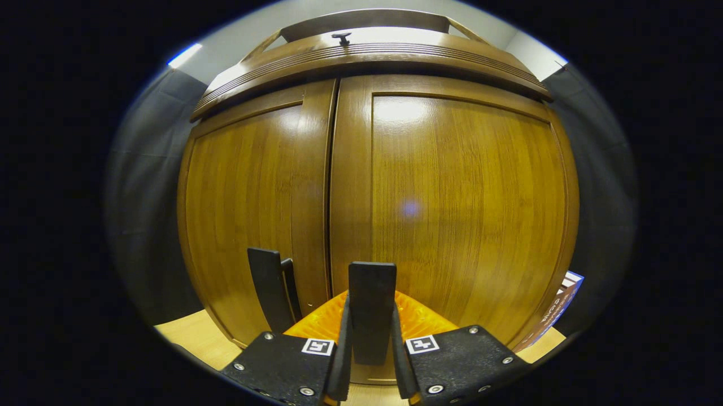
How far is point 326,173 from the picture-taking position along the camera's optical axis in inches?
5.67

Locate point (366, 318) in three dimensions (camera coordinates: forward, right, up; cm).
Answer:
(10.3, 0.2, -8.6)

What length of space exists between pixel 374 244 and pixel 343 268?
0.120 feet

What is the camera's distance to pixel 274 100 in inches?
5.98

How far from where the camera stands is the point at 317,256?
147 millimetres

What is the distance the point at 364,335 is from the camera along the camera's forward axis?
0.330 feet

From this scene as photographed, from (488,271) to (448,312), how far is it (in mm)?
59

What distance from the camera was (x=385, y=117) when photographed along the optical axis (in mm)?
137

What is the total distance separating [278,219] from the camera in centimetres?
15.2

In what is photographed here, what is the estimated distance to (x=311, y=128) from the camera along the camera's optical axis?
145 mm

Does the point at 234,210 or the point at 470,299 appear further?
the point at 234,210

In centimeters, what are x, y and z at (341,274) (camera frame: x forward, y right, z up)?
(14.6, -1.9, -6.5)

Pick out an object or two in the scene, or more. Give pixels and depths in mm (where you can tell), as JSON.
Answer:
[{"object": "printed box", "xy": [557, 307]}, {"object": "dark flat handle", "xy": [372, 293], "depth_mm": 106}]

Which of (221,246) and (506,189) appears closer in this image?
(506,189)

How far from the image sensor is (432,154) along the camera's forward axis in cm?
13.2

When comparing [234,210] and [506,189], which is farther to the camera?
[234,210]

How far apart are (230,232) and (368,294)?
16.3 centimetres

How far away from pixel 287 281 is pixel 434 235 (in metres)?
0.133
